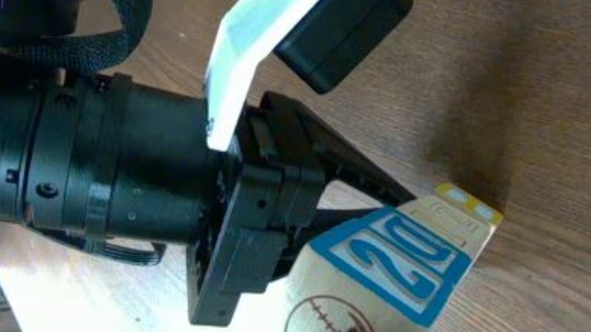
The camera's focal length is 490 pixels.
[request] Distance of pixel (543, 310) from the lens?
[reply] Roughly 20.0cm.
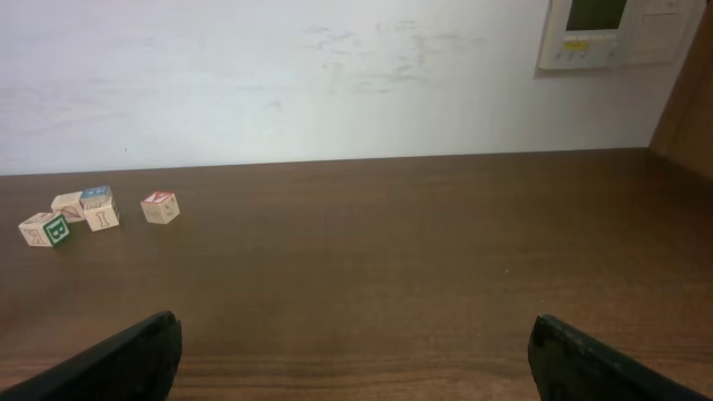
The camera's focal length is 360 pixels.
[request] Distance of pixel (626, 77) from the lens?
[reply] Roughly 58.5cm.
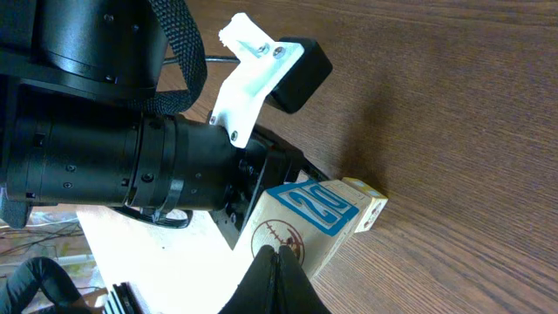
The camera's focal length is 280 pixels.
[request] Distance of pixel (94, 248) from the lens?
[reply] Roughly 57.9cm.
